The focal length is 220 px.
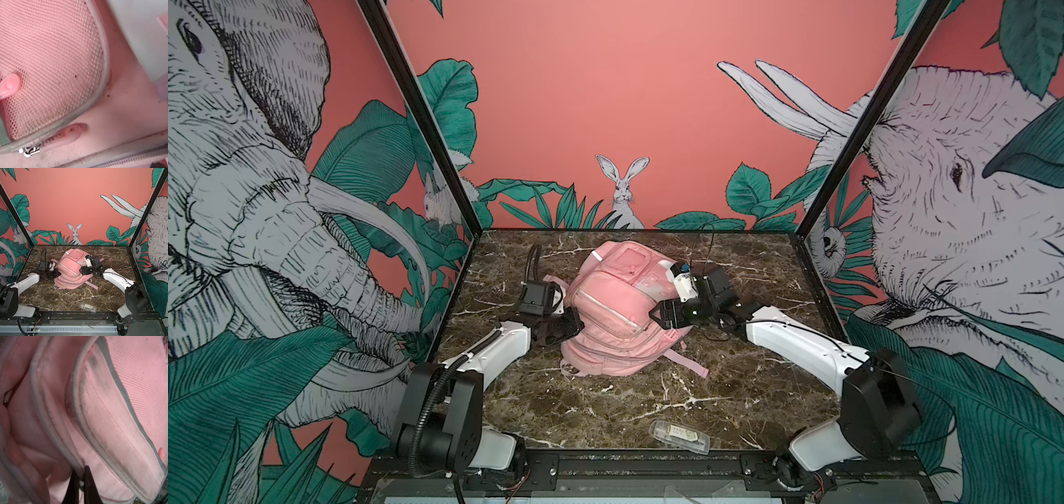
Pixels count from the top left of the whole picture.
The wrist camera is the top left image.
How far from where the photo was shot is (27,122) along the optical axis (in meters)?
0.152

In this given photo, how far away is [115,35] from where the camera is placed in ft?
0.474

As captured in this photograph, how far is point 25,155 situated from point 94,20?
0.096 metres

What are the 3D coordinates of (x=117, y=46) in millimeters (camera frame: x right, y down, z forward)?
(20, -22, 143)

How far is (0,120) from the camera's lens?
15.8 centimetres

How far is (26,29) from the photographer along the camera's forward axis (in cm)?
16.0

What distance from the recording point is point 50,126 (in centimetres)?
14.5

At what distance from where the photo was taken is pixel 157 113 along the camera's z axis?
0.135m

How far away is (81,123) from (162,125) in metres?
0.045

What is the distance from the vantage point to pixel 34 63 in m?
0.155

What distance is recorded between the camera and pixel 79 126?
145 millimetres

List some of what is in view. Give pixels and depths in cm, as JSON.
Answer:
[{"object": "bag", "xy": [33, 20], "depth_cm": 15.9}]

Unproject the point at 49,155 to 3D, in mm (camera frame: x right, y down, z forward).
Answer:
(-24, 42, 151)

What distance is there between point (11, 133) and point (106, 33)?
90mm

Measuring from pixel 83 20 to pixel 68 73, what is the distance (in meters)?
0.034
